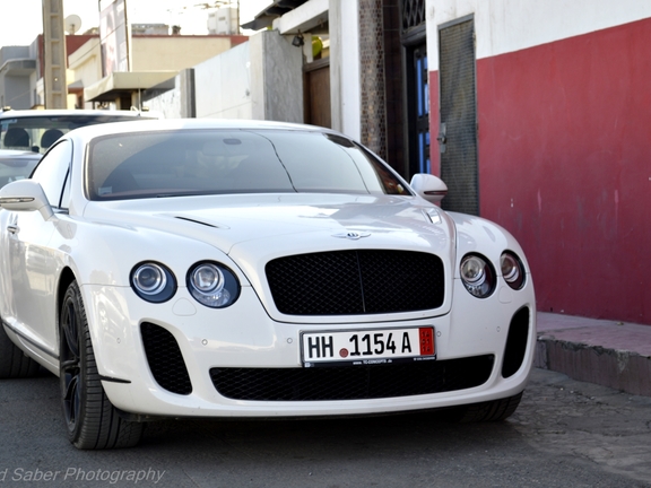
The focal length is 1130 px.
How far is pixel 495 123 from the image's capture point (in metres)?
9.45

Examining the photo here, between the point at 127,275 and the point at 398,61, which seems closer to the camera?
the point at 127,275

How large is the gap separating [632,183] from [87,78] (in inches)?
1511

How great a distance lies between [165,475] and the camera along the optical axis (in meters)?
4.30

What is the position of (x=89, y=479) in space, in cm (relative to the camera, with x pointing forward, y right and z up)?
(426, -89, -89)

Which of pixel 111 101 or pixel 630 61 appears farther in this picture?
pixel 111 101

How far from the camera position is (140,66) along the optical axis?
4424cm

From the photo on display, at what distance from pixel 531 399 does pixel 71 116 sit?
345 inches

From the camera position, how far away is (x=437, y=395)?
4444mm

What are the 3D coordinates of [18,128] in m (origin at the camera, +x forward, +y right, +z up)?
(13.34, -3.63, 1.37)

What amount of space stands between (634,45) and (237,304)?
426 cm

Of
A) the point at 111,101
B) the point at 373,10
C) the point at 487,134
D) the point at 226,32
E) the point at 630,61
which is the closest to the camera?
the point at 630,61

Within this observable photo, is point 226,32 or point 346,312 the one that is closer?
point 346,312

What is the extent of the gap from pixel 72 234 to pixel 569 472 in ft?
7.55

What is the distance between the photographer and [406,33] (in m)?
12.6

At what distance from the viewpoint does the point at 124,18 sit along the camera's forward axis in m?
34.6

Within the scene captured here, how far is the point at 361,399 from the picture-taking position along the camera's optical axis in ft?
14.3

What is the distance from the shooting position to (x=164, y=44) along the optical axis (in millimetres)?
45556

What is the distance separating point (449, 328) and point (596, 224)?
379cm

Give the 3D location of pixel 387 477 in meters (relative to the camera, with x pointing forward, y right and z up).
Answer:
(4.21, 0.23, -0.87)

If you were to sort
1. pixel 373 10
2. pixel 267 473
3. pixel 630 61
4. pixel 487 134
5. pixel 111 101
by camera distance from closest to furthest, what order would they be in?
1. pixel 267 473
2. pixel 630 61
3. pixel 487 134
4. pixel 373 10
5. pixel 111 101

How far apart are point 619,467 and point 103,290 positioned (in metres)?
2.11

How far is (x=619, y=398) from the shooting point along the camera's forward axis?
590 centimetres
